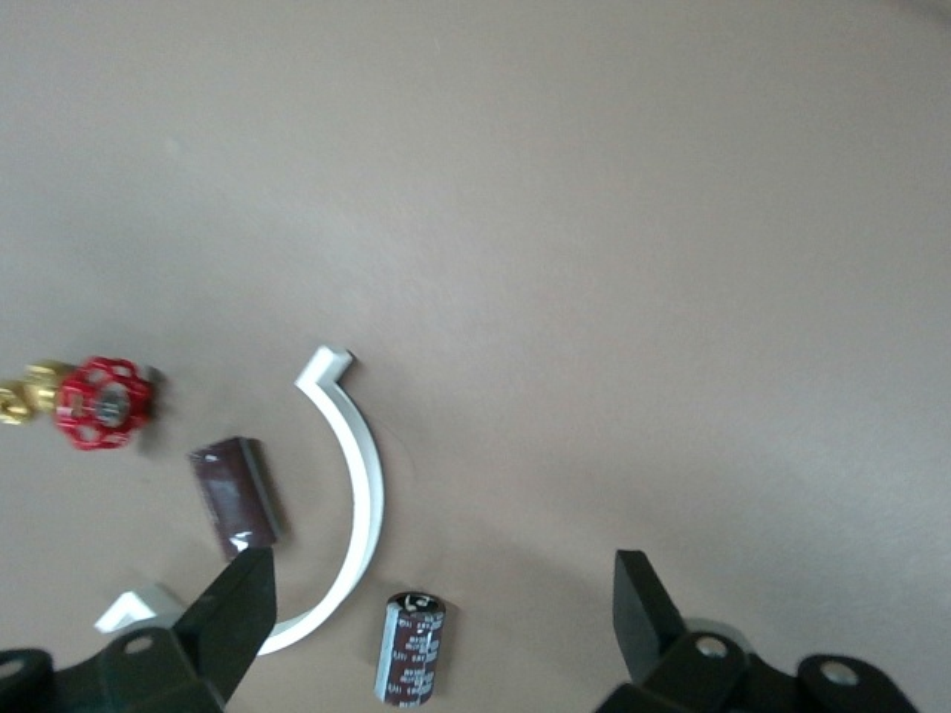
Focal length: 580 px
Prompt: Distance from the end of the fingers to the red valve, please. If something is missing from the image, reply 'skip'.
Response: 23.6 centimeters

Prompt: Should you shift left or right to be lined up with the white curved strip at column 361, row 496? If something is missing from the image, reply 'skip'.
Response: left

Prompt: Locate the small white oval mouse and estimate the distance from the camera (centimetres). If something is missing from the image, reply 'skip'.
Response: skip

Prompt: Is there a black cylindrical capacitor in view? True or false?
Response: true

